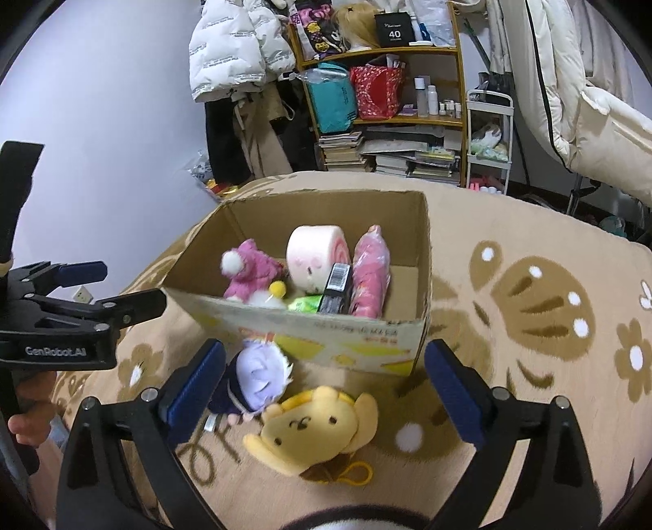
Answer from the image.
[request] Tell me the distance between the pink wrapped pack at x=371, y=273 and the white cart at x=489, y=143. Give it in cm. No need to be exact. Just the number.
[reply] 99
[request] Estimate the extra distance from the camera to the pink roll plush at x=316, y=253 compared with the purple-haired doll at x=257, y=375. Give it in cm. No need to be exact. Just the number.
[reply] 5
[request] What's the distance from my viewpoint to the pink wrapped pack at x=371, y=273? Give it in cm. No need to be exact. Just the number.
[reply] 22
[request] Compute the depth of the white cart at x=489, y=143 in camera coordinates. Give it in cm. No need to be exact. Just the number.
[reply] 77
[request] Say how far the black box at x=338, y=285 is from point x=139, y=224. Give it in cm. No need to be exact. Just the number.
[reply] 122
[request] Could you estimate how far the pink plush bear at x=249, y=269 is from the camera? Give it in cm. No need to be exact. Just the number.
[reply] 23
[request] What margin of depth does the black box at x=338, y=285 have over the yellow plush at x=314, y=428? Give it in cm. No need to be exact. Just the number.
[reply] 5
[request] i need the depth for point x=139, y=224
Give it in cm. No need to be exact. Just the number.
[reply] 97
